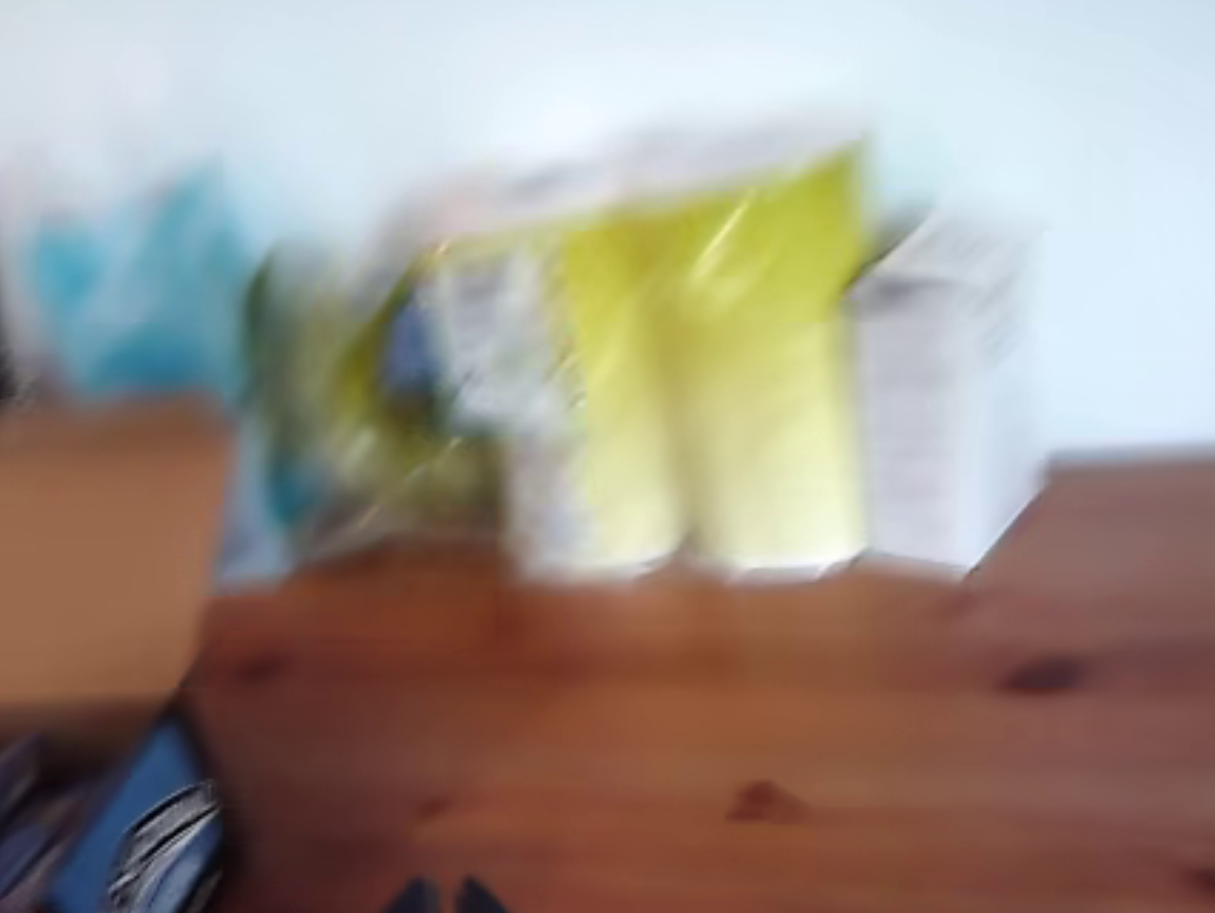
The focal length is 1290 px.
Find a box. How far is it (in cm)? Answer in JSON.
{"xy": [954, 455], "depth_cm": 61.0}
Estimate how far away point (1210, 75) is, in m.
0.576
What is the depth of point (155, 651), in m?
0.568
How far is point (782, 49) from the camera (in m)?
0.632
